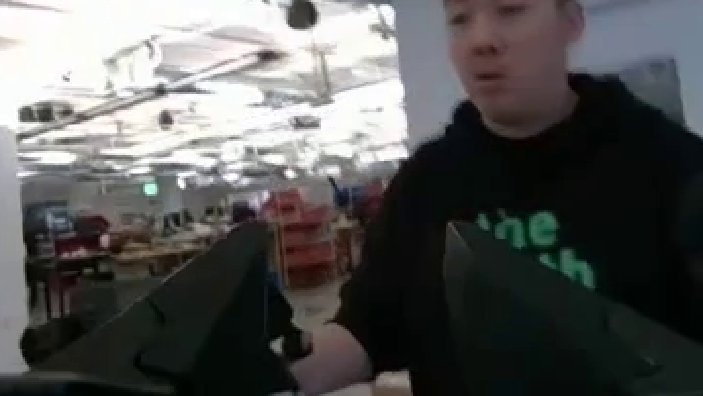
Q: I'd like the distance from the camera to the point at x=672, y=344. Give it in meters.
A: 0.07
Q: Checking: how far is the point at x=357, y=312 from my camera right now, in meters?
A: 0.76
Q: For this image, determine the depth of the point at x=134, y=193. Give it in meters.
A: 4.48
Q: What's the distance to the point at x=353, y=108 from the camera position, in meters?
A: 4.63
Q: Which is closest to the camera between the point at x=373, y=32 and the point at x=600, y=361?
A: point at x=600, y=361
